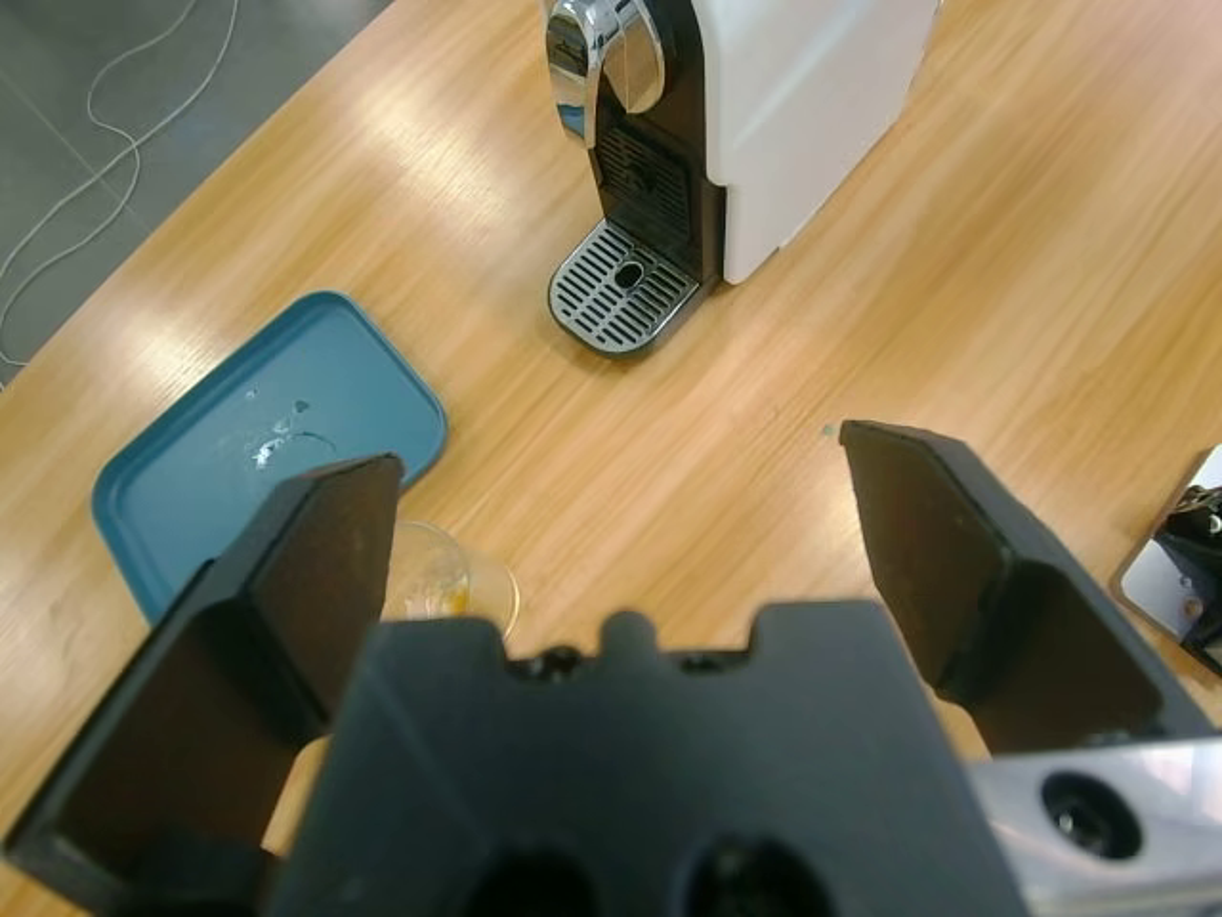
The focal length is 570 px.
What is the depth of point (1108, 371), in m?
0.331
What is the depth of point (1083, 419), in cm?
32.7
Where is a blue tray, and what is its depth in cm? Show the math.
Position in the image: (251, 446)
Opposite edges: (99, 530), (407, 363)
Size in pixels = √((407 - 99)² + (530 - 363)²) = 350 px
True size ≈ 25.0 cm
Depth = focal length · true size / size in pixels = 570 · 25.0 / 350 = 40.7 cm
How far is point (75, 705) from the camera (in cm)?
37.6
